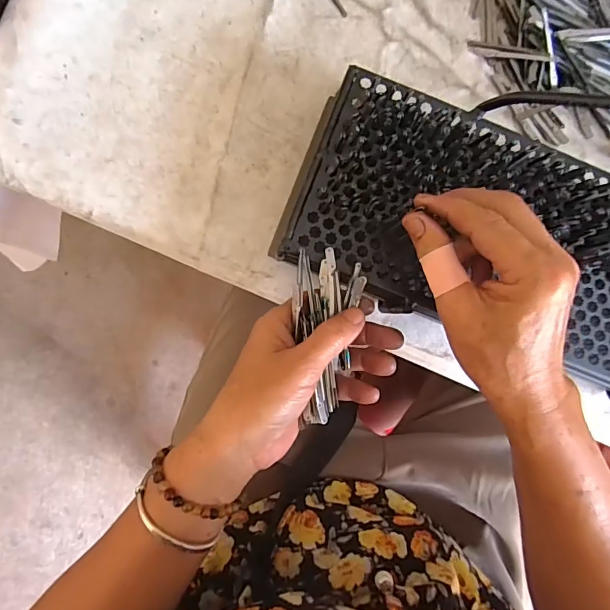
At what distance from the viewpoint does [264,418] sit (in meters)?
0.252

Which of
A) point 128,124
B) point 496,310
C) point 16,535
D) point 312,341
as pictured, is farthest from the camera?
point 16,535

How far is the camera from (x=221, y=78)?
353 millimetres

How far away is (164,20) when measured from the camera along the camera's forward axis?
35.2cm

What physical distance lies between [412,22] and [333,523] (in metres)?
0.421

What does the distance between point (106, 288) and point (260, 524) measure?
728 millimetres

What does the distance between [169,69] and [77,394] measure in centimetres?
76.4

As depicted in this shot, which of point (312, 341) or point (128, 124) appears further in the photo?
point (128, 124)

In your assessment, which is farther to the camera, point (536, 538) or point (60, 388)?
point (60, 388)

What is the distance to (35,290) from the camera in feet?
2.926

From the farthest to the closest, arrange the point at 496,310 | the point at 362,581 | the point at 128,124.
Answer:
the point at 128,124, the point at 362,581, the point at 496,310

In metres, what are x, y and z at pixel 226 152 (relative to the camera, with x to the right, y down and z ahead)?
(-0.065, -0.125, 0.353)

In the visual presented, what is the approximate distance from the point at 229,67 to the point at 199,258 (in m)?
0.160

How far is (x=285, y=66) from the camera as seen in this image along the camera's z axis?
363 mm

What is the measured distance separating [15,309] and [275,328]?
2.753 feet

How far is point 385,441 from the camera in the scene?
43.6 cm

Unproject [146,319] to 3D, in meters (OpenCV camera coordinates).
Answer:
(-0.340, 0.030, 0.927)

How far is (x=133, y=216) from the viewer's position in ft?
1.122

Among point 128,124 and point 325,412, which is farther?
point 128,124

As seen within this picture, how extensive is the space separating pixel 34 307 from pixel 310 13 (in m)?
0.816

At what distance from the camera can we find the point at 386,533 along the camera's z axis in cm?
34.1

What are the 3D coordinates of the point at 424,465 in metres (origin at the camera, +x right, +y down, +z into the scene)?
(0.105, 0.143, 0.413)

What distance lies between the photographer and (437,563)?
34.1 cm
